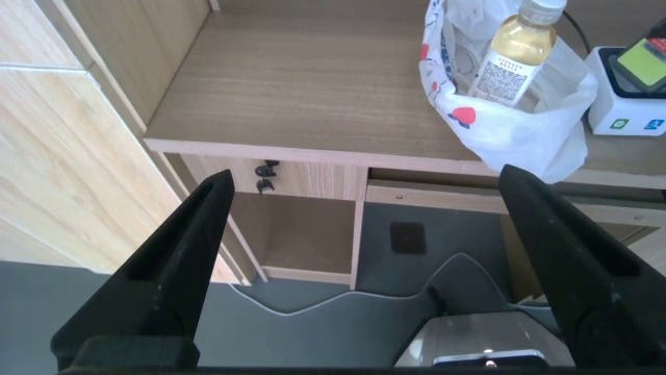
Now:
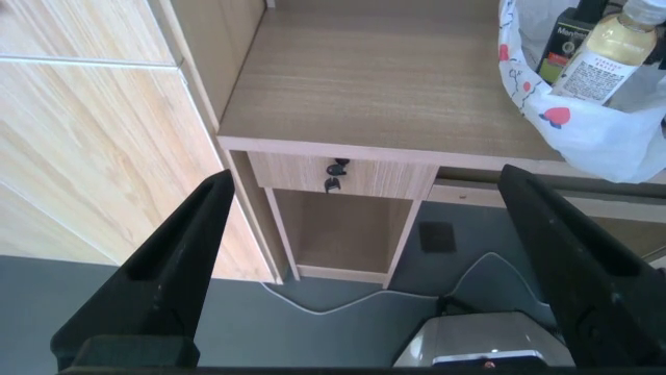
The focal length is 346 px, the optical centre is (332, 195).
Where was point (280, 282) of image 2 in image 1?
[247, 284]
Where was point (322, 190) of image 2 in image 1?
[257, 191]
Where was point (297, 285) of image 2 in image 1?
[265, 287]
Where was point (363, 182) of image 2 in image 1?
[299, 184]
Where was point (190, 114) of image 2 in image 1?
[112, 116]
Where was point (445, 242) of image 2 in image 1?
[416, 242]
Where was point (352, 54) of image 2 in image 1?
[289, 56]
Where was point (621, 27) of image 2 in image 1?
[520, 28]
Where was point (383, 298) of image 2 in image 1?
[352, 299]
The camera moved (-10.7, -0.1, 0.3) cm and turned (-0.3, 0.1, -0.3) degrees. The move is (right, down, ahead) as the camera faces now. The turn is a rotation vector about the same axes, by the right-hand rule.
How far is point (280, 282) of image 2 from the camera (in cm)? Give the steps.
In image 1: (247, 284)
Lens distortion: small
Without the rotation = (247, 284) rotated by (0.3, -0.1, 0.3) degrees = (246, 282)
Disparity in x = 246 - 280 = -34 px
Pixels from centre = 246 - 332 = -86 px
Depth = (focal length * move right - pixels from centre * move ahead) / disparity = (346 * (-10.7) - (-86) * 0.3) / (-34) = (-3702.2 - (-25.8)) / (-34) = -3676.4 / (-34) = 108.1 cm
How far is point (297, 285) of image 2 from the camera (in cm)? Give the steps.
In image 1: (265, 287)
Lens distortion: small
Without the rotation = (265, 287) rotated by (0.3, -0.1, 0.3) degrees = (264, 285)
Disparity in x = 264 - 297 = -33 px
Pixels from centre = 264 - 332 = -68 px
Depth = (focal length * move right - pixels from centre * move ahead) / disparity = (346 * (-10.7) - (-68) * 0.3) / (-33) = (-3702.2 - (-20.4)) / (-33) = -3681.8 / (-33) = 111.6 cm
